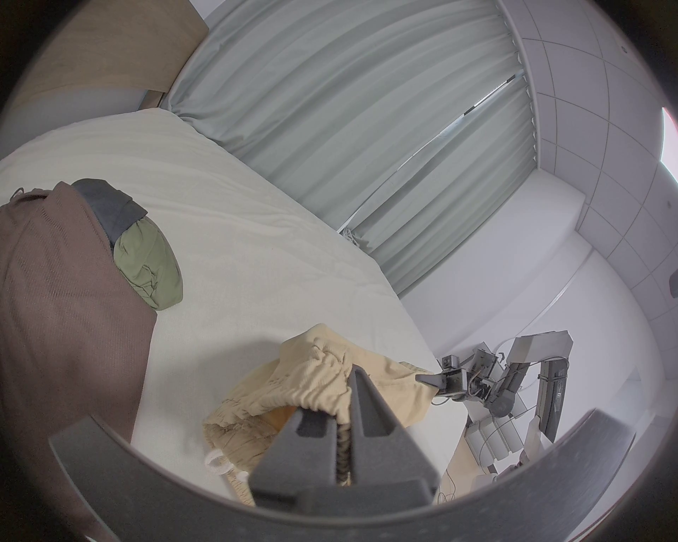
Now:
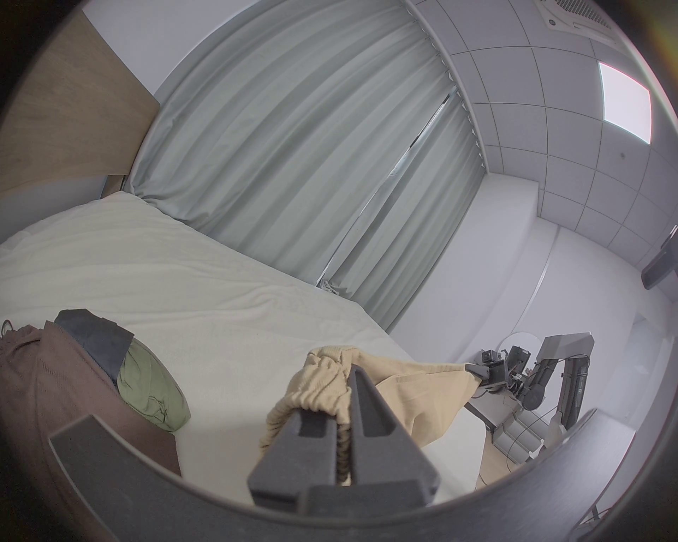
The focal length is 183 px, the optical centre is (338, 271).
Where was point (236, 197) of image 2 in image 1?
[275, 125]
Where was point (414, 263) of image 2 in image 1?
[442, 235]
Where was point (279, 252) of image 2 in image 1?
[308, 189]
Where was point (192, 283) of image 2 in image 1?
[217, 191]
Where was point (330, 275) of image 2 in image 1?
[354, 225]
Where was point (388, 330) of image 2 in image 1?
[400, 295]
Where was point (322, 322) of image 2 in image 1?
[338, 262]
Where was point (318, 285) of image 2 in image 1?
[340, 232]
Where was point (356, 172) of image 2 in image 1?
[403, 124]
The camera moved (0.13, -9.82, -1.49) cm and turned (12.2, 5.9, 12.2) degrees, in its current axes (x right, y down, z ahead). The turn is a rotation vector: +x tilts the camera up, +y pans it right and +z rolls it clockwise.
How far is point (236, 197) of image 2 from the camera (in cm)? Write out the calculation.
Same point in image 1: (275, 125)
Lens distortion: too large to triangulate
Depth ≈ 94.4 cm
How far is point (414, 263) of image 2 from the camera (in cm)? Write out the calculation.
Same point in image 1: (442, 235)
Lens distortion: too large to triangulate
Depth ≈ 192.3 cm
